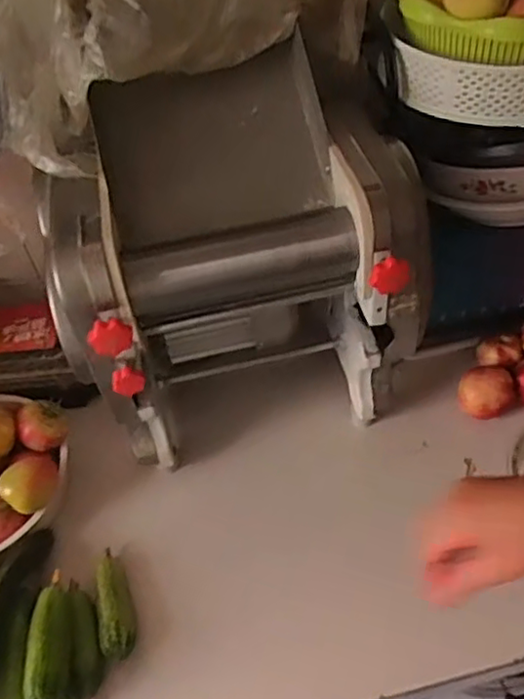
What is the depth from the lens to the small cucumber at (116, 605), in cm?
64.0
